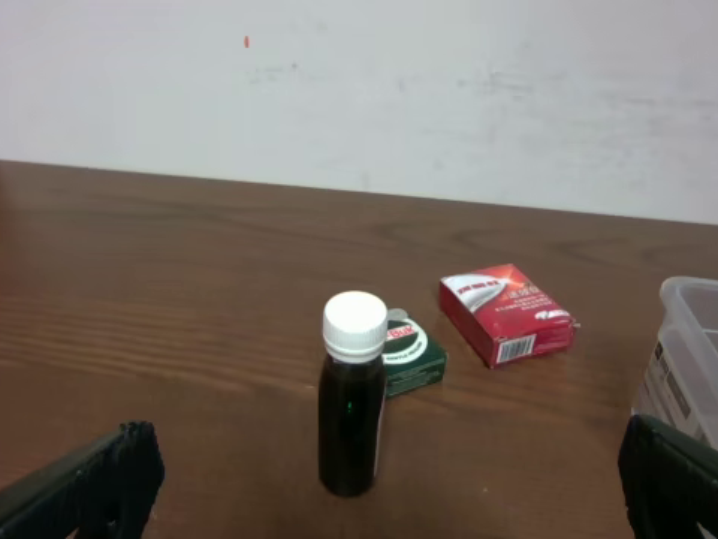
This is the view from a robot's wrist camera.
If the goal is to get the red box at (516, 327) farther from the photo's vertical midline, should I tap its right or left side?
left
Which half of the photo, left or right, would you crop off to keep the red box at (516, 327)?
left
